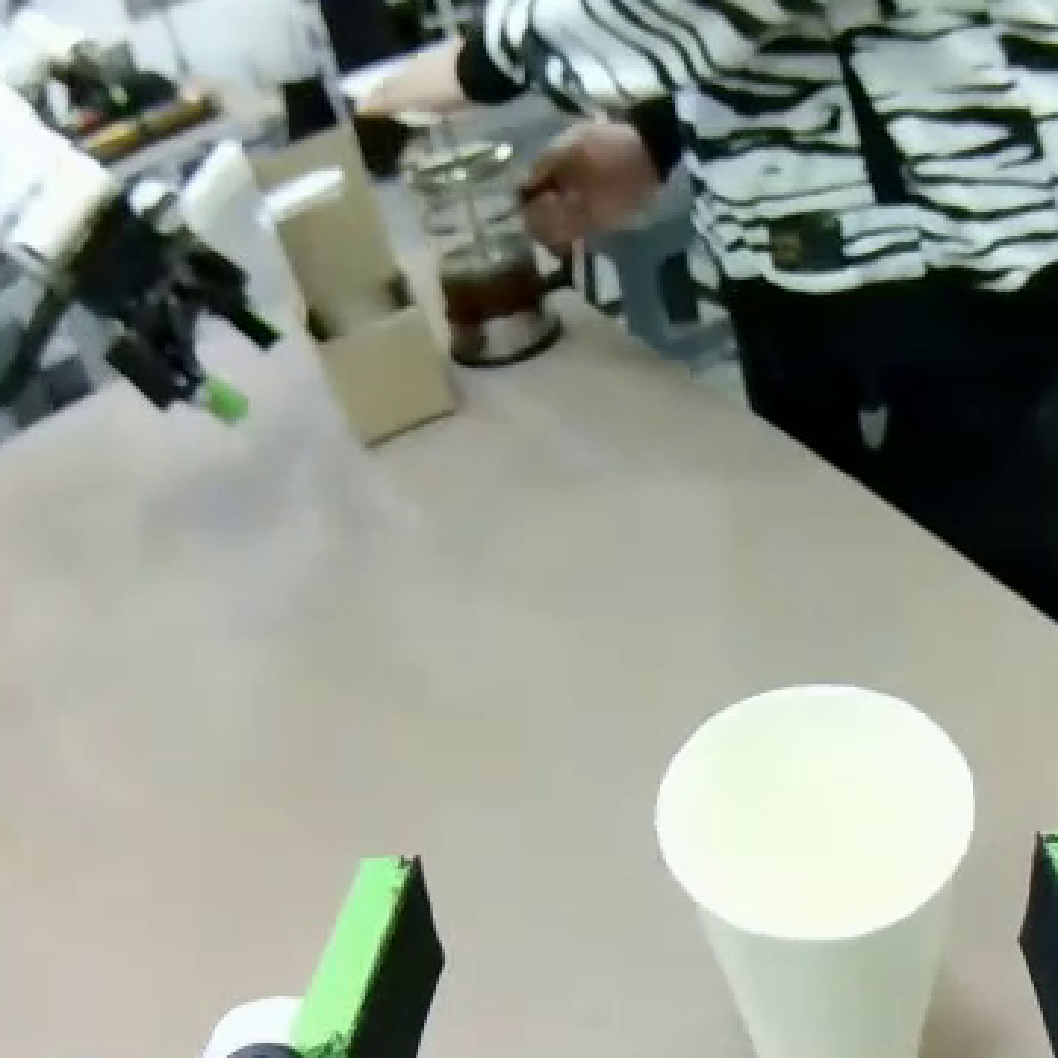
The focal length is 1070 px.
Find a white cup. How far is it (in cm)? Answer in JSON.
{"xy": [814, 823], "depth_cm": 33.6}
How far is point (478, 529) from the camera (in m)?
0.705
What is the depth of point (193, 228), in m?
0.644
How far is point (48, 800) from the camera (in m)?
0.577
